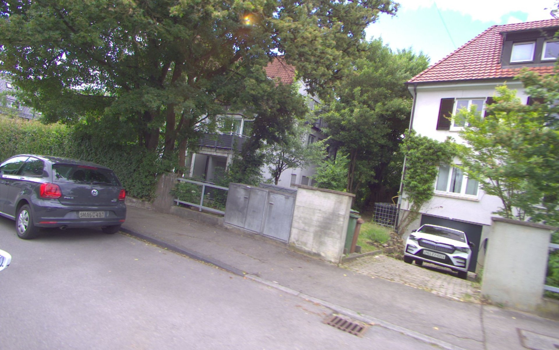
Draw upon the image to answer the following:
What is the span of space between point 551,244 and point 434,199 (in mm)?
10168

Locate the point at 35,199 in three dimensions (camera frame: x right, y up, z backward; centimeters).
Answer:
(-412, -27, -483)

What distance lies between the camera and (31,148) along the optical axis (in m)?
12.8

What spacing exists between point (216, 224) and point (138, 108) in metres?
3.45

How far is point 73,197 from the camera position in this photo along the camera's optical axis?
5086 millimetres

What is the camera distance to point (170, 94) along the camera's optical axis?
23.9 ft

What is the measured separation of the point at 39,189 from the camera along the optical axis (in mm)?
4842

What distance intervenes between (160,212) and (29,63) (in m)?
5.46

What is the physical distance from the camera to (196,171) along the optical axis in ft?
62.9

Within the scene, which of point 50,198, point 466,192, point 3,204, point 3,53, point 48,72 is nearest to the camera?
point 50,198

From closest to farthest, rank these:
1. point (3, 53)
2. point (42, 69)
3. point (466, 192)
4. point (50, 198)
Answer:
point (50, 198), point (3, 53), point (42, 69), point (466, 192)

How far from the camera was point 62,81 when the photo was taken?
31.4 feet

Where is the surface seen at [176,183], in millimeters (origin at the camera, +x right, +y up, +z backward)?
(-3174, -21, -8766)

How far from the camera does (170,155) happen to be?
9.23 meters

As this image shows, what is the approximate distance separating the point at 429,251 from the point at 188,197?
7.59 metres

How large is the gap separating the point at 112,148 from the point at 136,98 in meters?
3.43

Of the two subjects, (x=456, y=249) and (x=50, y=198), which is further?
(x=456, y=249)

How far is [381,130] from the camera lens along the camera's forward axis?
17168mm

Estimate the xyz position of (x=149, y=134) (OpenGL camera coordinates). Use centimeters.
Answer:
(-449, 160, -981)

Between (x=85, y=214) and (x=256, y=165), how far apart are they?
626cm

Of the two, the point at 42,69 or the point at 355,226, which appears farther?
the point at 42,69

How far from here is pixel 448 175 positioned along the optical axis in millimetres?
13930

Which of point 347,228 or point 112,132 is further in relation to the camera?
point 112,132
